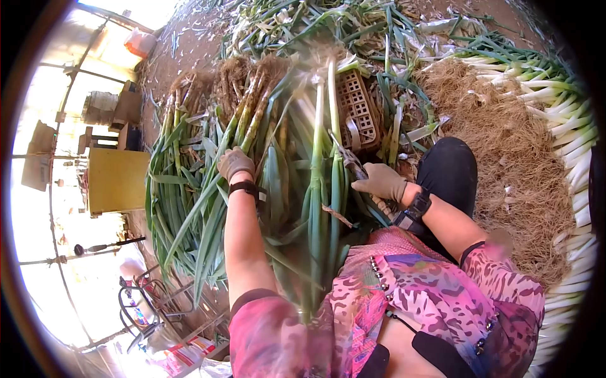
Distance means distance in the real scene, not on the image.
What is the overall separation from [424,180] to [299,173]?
368 millimetres

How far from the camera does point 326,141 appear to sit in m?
0.590

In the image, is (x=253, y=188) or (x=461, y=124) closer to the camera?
(x=253, y=188)

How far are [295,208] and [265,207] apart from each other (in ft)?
0.472

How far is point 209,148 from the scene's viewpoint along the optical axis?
63.9 cm

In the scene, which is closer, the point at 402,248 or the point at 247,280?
the point at 247,280

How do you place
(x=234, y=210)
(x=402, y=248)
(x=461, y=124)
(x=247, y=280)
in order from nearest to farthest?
(x=247, y=280), (x=234, y=210), (x=402, y=248), (x=461, y=124)

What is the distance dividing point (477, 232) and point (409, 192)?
173 millimetres

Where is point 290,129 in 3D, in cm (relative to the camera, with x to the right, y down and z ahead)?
(-5.7, -20.7, 63.2)

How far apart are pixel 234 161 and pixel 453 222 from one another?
0.509 m

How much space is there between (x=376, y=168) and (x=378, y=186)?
4.7cm

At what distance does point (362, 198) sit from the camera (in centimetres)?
58.6

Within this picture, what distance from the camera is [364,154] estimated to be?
78.9 centimetres

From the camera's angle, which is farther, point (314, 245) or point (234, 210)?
point (314, 245)

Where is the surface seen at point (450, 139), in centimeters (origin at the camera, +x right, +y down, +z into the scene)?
(33.7, -12.0, 35.4)

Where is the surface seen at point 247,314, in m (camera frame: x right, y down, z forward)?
(-0.078, 0.162, 0.207)

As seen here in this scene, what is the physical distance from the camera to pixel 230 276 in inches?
11.23

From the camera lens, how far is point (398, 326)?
18.0cm

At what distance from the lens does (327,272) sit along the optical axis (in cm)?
43.2

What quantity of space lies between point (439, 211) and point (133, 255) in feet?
10.731

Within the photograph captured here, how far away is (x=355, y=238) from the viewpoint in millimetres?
603

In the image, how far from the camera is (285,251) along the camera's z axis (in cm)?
48.3

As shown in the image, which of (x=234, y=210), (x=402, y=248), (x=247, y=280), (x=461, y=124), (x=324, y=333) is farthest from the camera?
(x=461, y=124)
